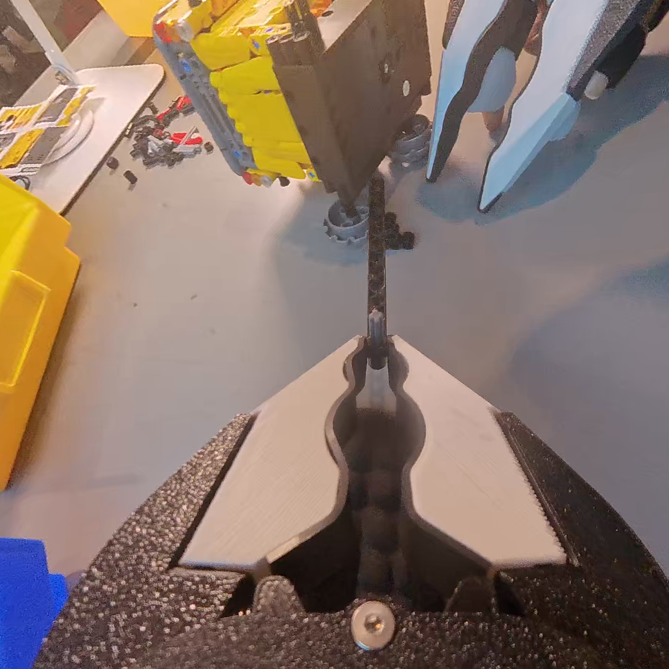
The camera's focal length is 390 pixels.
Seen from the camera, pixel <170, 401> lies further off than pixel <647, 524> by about 0.12 m.
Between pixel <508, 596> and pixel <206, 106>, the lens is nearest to pixel <508, 596>.
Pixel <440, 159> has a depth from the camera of 0.25 m.
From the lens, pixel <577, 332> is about 0.18 m away.
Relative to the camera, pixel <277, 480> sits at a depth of 0.08 m.
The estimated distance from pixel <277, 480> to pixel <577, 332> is 0.17 m.
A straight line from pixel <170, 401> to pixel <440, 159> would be 0.23 m long.
